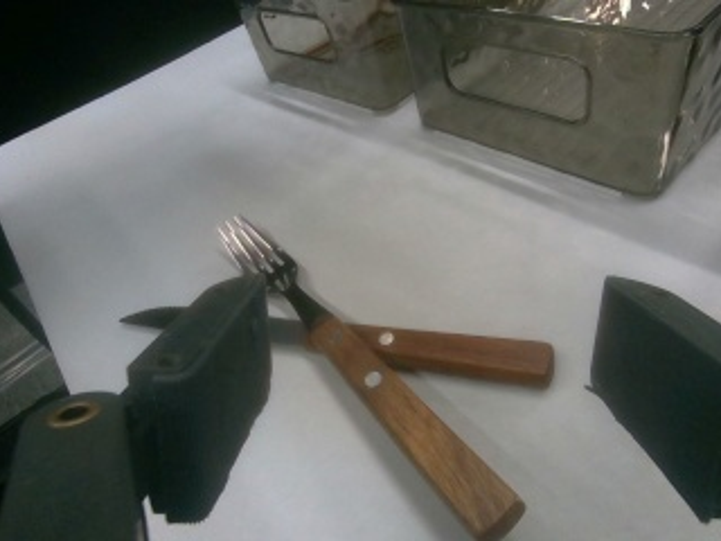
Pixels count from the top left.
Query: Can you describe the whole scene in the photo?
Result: A fork and a knife with wooden handles lie crossed on a white surface, with the fork on top. Two smoky, see-through bins stand behind them. The dark fingers of a gripper are spread apart in the foreground.
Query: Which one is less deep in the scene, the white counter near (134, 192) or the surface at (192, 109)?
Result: white counter near (134, 192)
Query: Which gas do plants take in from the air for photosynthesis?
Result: Carbon dioxide
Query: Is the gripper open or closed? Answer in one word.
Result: Open
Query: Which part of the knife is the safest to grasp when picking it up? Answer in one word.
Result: Handle
